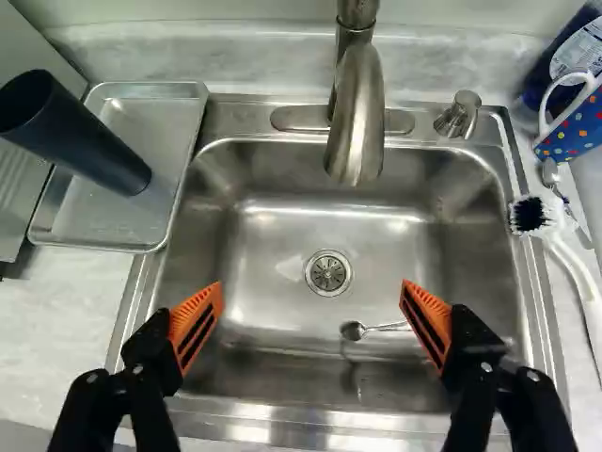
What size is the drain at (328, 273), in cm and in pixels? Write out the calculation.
Actual size ≈ 11.0 cm
Edge pixels: (328, 250), (328, 296)
Apparent size = 296 − 250 = 46 px
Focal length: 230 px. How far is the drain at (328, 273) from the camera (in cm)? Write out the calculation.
Depth = focal length × actual size ÷ apparent size = 230 × 11.0 ÷ 46 = 55.0 cm
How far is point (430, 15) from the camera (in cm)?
33.8
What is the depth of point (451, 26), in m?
0.348
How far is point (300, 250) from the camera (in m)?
0.561
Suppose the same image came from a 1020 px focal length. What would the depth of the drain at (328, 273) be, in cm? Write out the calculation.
Depth = focal length × actual size ÷ apparent size = 1020 × 11.0 ÷ 46 = 243.9 cm
